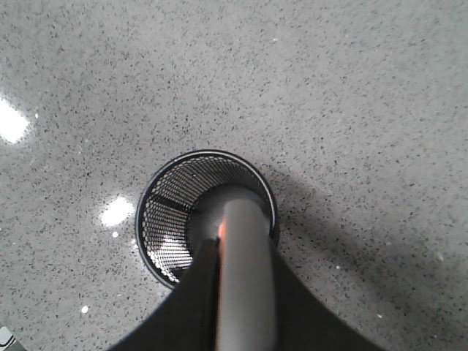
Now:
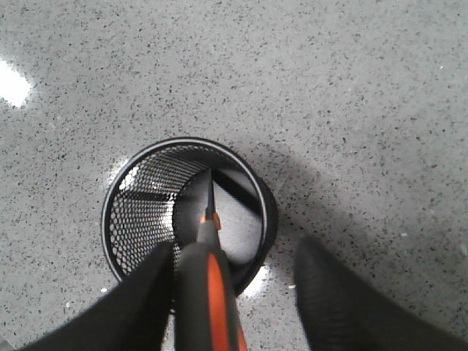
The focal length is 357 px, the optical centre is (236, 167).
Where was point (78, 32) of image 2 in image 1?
[107, 69]
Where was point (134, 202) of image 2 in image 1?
[160, 206]
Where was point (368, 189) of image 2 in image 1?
[356, 204]
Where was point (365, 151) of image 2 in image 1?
[353, 171]
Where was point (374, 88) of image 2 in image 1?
[360, 120]
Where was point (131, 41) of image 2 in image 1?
[153, 78]
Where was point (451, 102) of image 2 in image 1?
[423, 133]
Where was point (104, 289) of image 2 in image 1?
[120, 295]
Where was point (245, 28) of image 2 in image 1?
[251, 70]
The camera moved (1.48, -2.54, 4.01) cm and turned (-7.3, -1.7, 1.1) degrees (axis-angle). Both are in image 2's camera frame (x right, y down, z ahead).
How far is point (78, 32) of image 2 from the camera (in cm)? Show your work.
Match in image 1: (107, 69)
Lens distortion: small
Corrected for the turn = (107, 69) rotated by (7.3, 1.7, -1.1) degrees = (111, 22)
Parallax in x = 111 - 78 = 33 px
Pixels from centre = 111 - 236 = -125 px
Depth = (focal length * move right - pixels from centre * move ahead) / parallax = (357 * 1.48 - (-125) * 4.01) / 33 = (528.36 - (-501.25)) / 33 = 1029.61 / 33 = 31.2 cm
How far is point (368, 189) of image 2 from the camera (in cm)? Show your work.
Match in image 1: (356, 204)
Lens distortion: small
Corrected for the turn = (356, 204) rotated by (7.3, 1.7, -1.1) degrees = (368, 156)
Parallax in y = 156 - 189 = -33 px
Pixels from centre = 156 - 167 = -11 px
Depth = (focal length * move down - pixels from centre * move ahead) / parallax = (357 * (-2.54) - (-11) * 4.01) / (-33) = (-906.78 - (-44.11)) / (-33) = -862.67 / (-33) = 26.1 cm
